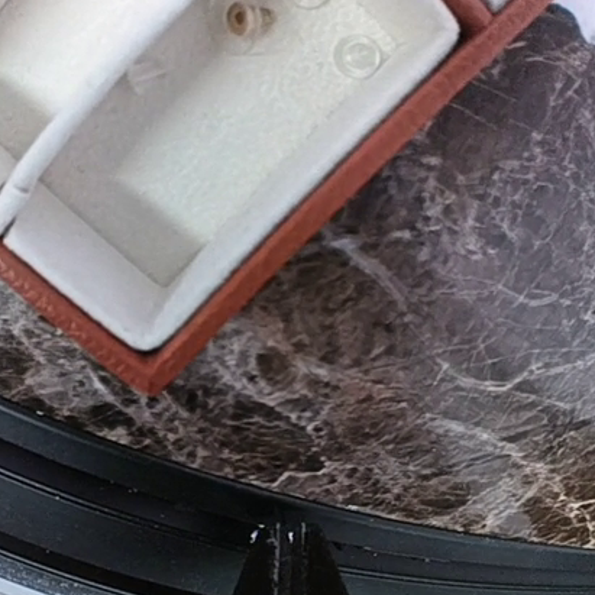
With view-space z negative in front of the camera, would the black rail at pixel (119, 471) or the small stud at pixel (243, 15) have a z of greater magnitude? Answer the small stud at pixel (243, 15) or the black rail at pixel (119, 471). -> the black rail
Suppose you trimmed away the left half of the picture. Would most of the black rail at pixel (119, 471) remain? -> no
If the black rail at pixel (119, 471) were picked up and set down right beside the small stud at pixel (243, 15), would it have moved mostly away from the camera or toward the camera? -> toward the camera
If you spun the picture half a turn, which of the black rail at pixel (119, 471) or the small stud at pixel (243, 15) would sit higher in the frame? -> the black rail
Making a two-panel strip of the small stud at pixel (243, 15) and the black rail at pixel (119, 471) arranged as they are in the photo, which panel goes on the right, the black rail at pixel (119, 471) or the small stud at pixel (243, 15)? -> the small stud
